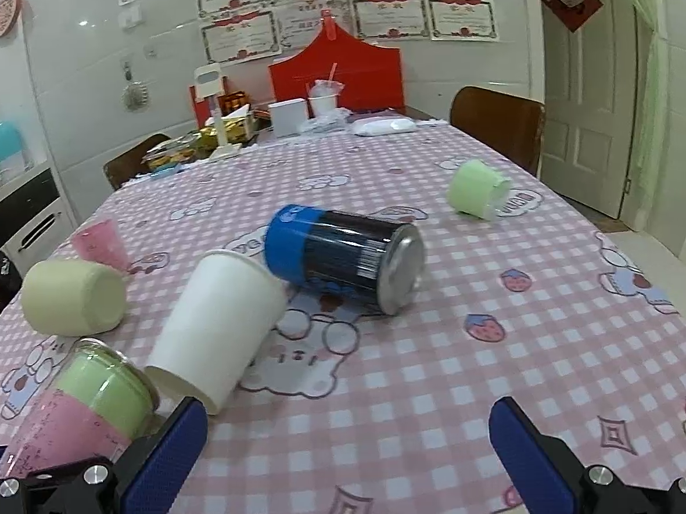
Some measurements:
Starting at the white paper cup near (230,303) in the picture, which direction, left or right, leads horizontally to the blue-and-black can-shaped cup near (363,259)?
=> right
From the viewpoint of someone facing the lens, which side is the blue-and-black can-shaped cup near (363,259) on when compared to the white paper cup near (230,303), left or right?
=> left
